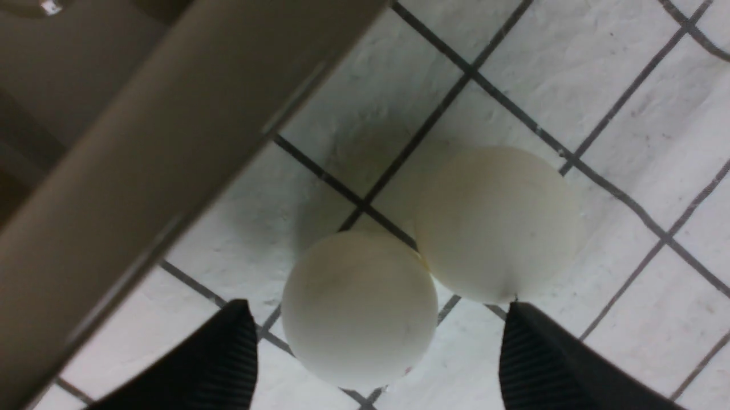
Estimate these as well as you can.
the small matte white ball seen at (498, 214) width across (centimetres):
4.1
